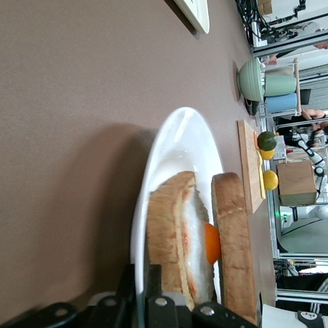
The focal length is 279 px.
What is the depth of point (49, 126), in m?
0.13
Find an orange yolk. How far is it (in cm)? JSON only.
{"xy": [212, 243], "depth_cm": 20.6}
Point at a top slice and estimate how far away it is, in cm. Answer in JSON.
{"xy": [235, 245], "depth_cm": 18.6}
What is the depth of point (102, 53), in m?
0.18
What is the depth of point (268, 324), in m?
0.69
